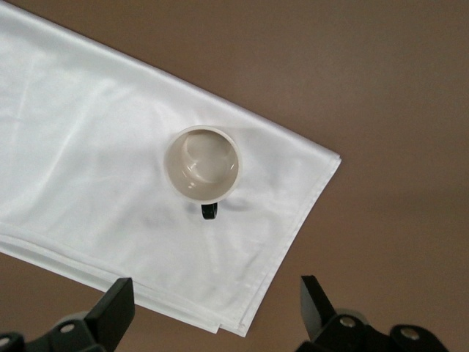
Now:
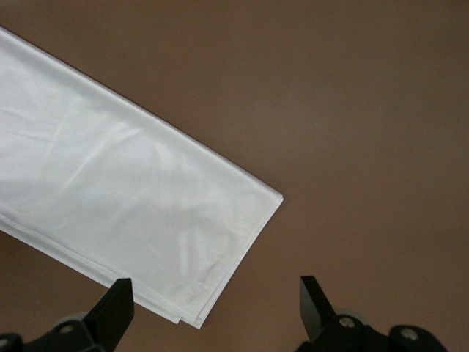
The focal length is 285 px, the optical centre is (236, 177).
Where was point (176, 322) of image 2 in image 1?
[215, 331]
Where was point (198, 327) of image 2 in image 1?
[243, 335]
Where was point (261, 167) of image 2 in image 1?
[305, 120]
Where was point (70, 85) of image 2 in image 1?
[24, 35]
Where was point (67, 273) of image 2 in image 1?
[70, 286]
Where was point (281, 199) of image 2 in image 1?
[338, 161]
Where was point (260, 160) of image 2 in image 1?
[303, 110]
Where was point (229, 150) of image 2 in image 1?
[259, 101]
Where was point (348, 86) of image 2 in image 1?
out of view
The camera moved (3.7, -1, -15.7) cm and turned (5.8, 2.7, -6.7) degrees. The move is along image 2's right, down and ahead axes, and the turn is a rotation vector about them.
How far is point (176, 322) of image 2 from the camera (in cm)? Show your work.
Match in image 1: (215, 331)
Lens distortion: small
Without the rotation = (215, 331) rotated by (-5.8, -2.7, 6.7) degrees = (179, 367)
Shift in y = 367 - 322 = 45 px
Pixels from centre = 367 - 177 = 190 px
Depth = (focal length * move down - pixels from centre * move ahead) / shift = (285 * (-1) - 190 * (-15.7)) / 45 = (-285 - (-2983)) / 45 = 2698 / 45 = 60.0 cm
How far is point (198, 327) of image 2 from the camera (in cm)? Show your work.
Match in image 1: (243, 335)
Lens distortion: small
Without the rotation = (243, 335) rotated by (-5.8, -2.7, 6.7) degrees = (208, 374)
Shift in y = 374 - 327 = 47 px
Pixels from centre = 374 - 177 = 197 px
Depth = (focal length * move down - pixels from centre * move ahead) / shift = (285 * (-1) - 197 * (-15.7)) / 47 = (-285 - (-3092.9)) / 47 = 2807.9 / 47 = 59.7 cm
